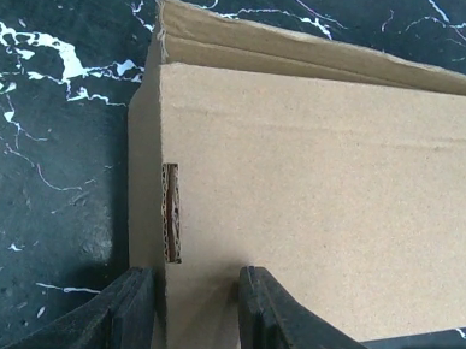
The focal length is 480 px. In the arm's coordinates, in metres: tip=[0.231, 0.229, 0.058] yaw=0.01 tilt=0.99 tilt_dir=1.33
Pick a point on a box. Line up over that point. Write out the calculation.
Box: at (384, 181)
Where the gripper would land: (193, 277)
Error right in the image ≈ 0.069 m
Error up in the image ≈ 0.033 m
Image right, in the arm's axes = (cos(yaw), sin(yaw)) = (cos(0.01), sin(0.01)) = (1.000, 0.010)
Image up, in the arm's axes = (-sin(yaw), cos(yaw)) = (-0.010, 1.000)
Move = error right × image right + error up × image up = 0.069 × (1.000, 0.010) + 0.033 × (-0.010, 1.000) = (0.069, 0.034) m
Goal = tip + move = (0.231, 0.229) + (0.069, 0.034) = (0.300, 0.263) m
Length of the move = √(0.069² + 0.034²) = 0.077 m
Lined up to begin with (within 0.02 m)? 0.077 ≥ 0.02, so no
